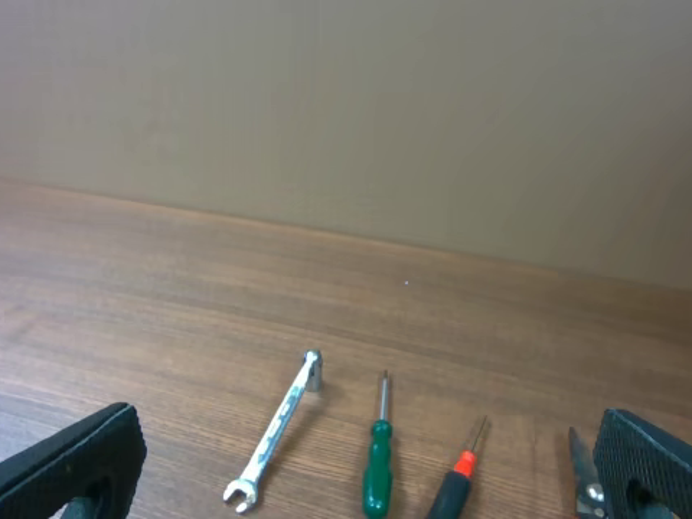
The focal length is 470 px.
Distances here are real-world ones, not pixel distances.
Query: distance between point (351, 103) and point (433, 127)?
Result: approximately 0.108 meters
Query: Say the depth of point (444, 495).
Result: approximately 0.277 meters
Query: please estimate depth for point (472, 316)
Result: approximately 0.485 meters
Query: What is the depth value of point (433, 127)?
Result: approximately 0.575 meters
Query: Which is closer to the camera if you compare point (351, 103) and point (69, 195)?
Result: point (351, 103)
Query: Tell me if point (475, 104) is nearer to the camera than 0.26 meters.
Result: no
